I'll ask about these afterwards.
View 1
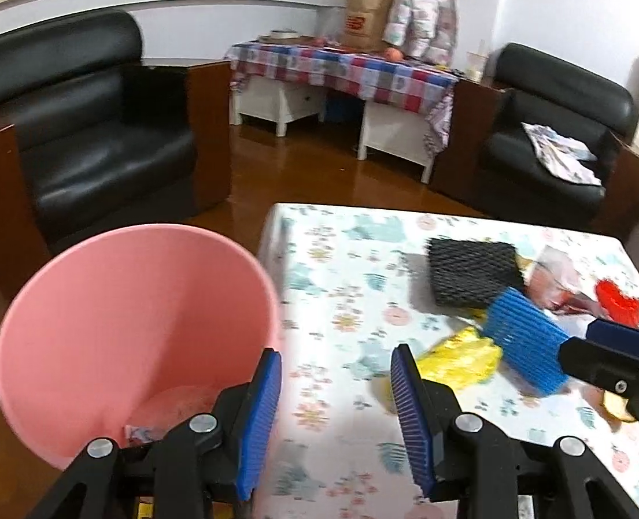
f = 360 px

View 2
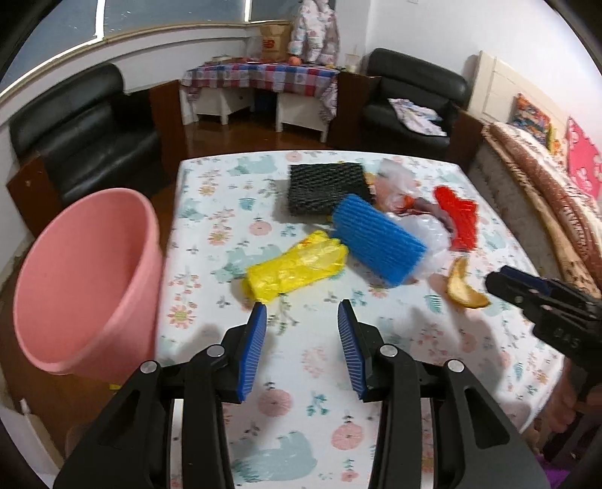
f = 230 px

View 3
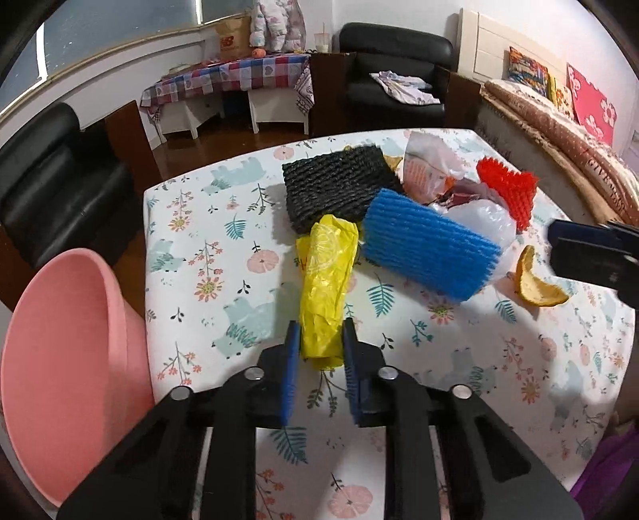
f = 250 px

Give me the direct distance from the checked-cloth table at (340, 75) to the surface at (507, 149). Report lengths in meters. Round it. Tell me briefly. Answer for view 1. Roughly 0.8 m in a straight line.
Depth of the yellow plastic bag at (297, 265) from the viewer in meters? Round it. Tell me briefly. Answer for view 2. About 0.2 m from the camera.
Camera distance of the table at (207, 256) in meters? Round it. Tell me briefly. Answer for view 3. It's 0.2 m away.
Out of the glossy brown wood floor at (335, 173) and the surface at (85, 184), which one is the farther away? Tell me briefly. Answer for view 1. The glossy brown wood floor at (335, 173) is the farther one.
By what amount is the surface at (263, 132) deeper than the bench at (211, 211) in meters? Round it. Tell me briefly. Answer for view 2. The surface at (263, 132) is farther by 1.3 m.
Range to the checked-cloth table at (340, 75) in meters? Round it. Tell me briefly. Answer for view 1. Looks like 1.6 m.
